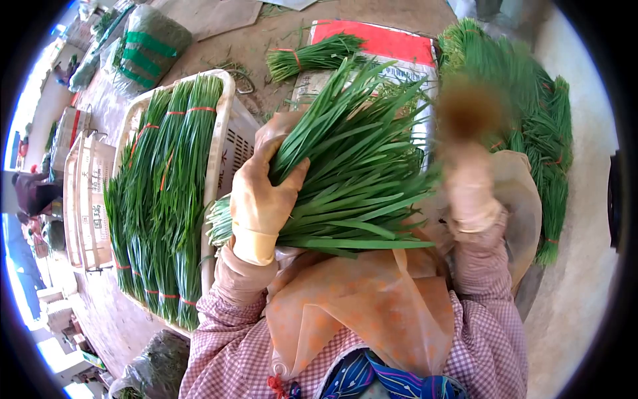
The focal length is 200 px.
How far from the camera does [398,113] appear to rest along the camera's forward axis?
0.635m

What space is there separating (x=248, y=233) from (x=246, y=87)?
783 millimetres

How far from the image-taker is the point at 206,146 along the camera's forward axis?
37.6cm

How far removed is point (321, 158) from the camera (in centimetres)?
25.5

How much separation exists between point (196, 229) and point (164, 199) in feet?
0.379

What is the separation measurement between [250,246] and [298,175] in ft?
0.316

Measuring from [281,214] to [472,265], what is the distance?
0.912 feet

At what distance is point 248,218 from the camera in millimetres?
215

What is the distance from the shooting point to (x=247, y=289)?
0.225 meters

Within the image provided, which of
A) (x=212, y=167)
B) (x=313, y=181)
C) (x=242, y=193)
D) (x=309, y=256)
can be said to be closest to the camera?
(x=242, y=193)

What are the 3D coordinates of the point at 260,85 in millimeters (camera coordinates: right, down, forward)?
(-221, -492, 738)

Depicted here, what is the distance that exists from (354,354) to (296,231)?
166 mm

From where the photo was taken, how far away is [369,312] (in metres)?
0.186

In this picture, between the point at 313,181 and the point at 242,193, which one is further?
the point at 313,181

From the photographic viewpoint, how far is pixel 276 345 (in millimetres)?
163

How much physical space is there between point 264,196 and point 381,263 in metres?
0.184

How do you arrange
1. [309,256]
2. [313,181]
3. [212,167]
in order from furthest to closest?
[212,167] > [309,256] > [313,181]

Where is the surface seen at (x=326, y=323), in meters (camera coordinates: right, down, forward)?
(0.013, 0.122, 0.178)

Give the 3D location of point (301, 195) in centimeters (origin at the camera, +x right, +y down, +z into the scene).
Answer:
(-1.4, -0.7, 25.7)

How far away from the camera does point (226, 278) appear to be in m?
0.219

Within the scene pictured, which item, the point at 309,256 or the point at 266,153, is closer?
the point at 266,153

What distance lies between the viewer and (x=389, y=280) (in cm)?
25.6

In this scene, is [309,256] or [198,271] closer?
[309,256]
